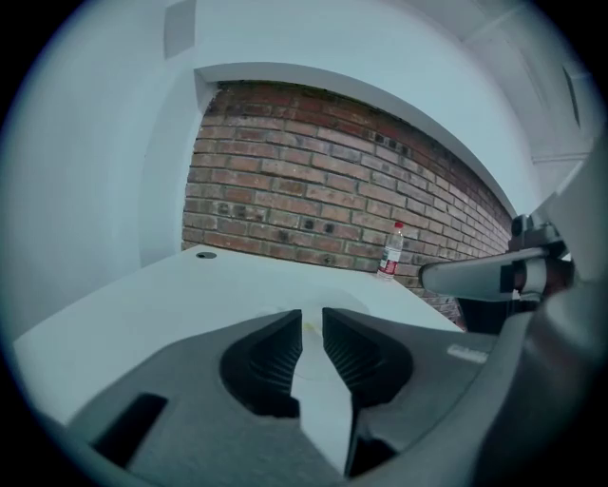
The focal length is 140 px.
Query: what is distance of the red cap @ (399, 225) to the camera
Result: 46.4 cm
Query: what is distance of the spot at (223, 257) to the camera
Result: 43.4 cm
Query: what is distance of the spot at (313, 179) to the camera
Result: 48.8 cm
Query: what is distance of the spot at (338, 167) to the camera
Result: 48.7 cm
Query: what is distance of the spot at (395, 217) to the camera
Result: 54.1 cm
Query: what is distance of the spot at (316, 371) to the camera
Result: 14.1 cm
